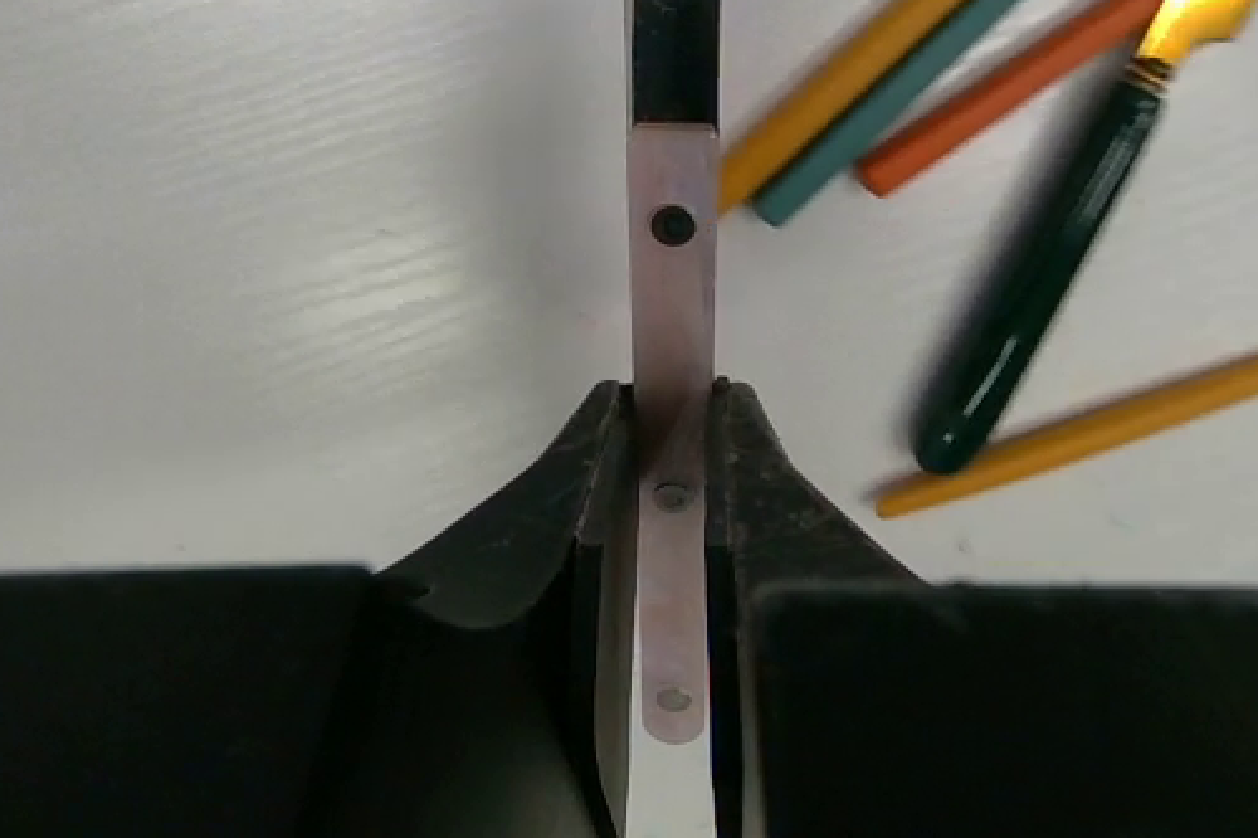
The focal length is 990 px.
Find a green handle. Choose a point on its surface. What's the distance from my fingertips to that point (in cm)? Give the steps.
Where the fingertips would meet: pixel (675, 401), depth ≈ 14.9 cm
Green handle: pixel (990, 366), depth ≈ 18.2 cm
Ahead = object depth - fingertip depth = 18.2 - 14.9 = 3.3 cm
Right of the fingertips ≈ 5.7 cm
Down from the fingertips ≈ -0.3 cm
Straight-line distance = √(ahead² + right² + down²) = √(3.3² + 5.7² + (-0.3)²) = 6.6 cm
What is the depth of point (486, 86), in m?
0.155
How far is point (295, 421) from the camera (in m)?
0.173
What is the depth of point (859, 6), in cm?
15.9
